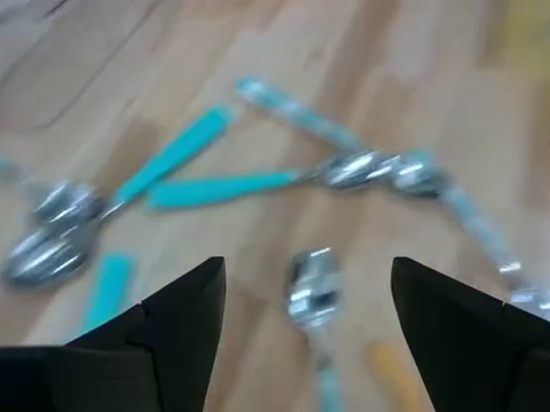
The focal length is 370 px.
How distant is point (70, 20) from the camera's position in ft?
1.027

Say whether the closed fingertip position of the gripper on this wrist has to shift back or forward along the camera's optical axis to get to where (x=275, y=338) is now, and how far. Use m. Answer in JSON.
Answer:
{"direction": "forward", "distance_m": 0.151}

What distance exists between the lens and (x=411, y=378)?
0.876 feet

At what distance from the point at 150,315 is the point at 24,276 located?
0.698 feet

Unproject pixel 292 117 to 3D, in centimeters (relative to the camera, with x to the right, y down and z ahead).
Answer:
(1.5, -7.8, 32.6)

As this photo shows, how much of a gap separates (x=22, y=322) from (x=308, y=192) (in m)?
0.218

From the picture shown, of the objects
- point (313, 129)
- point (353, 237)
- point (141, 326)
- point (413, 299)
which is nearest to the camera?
point (141, 326)

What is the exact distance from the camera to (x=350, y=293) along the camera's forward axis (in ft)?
0.929

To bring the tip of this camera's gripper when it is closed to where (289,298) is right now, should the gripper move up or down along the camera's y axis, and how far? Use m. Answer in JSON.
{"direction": "down", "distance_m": 0.047}

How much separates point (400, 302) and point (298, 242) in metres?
0.190

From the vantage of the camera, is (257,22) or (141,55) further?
(257,22)

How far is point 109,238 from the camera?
25.8 centimetres

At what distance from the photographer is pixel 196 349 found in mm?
79

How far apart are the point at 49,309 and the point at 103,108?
155 millimetres

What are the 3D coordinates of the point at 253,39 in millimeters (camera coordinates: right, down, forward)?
(-20, -157, 351)

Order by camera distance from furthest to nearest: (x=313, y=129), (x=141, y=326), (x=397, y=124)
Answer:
(x=397, y=124) → (x=313, y=129) → (x=141, y=326)

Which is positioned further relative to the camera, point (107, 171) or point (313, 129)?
point (313, 129)

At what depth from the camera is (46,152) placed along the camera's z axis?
0.269m

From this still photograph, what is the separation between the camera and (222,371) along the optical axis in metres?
0.245

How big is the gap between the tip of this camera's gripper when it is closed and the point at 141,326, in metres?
0.056

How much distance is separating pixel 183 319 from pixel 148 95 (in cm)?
27.4

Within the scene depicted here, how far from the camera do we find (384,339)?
0.908ft

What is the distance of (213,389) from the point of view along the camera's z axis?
9.45 inches

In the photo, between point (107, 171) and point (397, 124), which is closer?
point (107, 171)

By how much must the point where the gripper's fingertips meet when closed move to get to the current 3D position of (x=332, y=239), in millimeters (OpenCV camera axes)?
(36, 7, 187)

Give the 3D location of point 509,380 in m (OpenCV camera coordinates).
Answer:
(0.038, 0.029, 0.060)

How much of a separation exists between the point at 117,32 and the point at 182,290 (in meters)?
0.313
